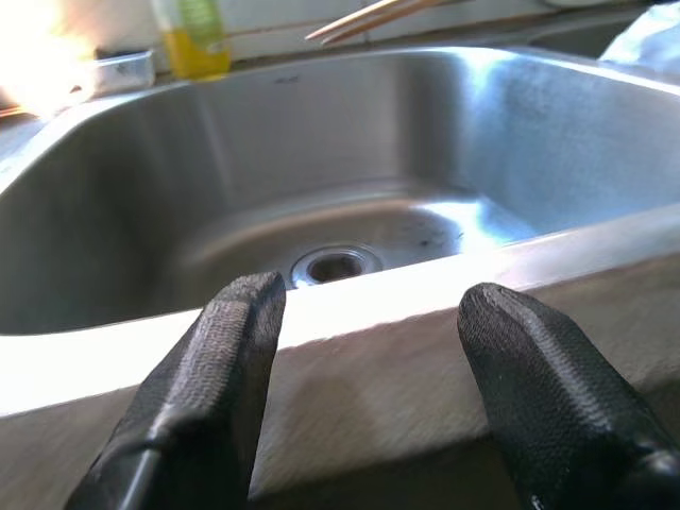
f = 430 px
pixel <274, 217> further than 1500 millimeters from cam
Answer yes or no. No
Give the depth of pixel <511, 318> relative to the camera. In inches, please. Around 3.1 inches
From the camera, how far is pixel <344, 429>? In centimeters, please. Around 9.0 centimeters
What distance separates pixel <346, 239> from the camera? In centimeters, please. Around 56.9 centimeters
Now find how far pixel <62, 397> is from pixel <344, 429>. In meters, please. Around 0.066 meters
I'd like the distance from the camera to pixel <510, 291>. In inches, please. Around 3.5 inches
